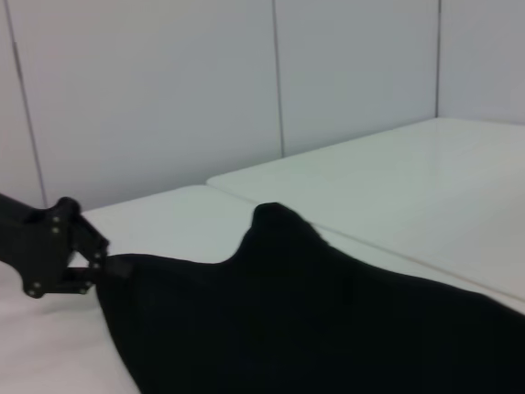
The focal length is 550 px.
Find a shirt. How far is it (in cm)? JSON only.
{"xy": [332, 330], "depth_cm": 40.8}
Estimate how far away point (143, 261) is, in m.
0.52
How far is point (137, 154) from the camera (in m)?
0.81
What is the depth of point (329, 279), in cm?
47.7
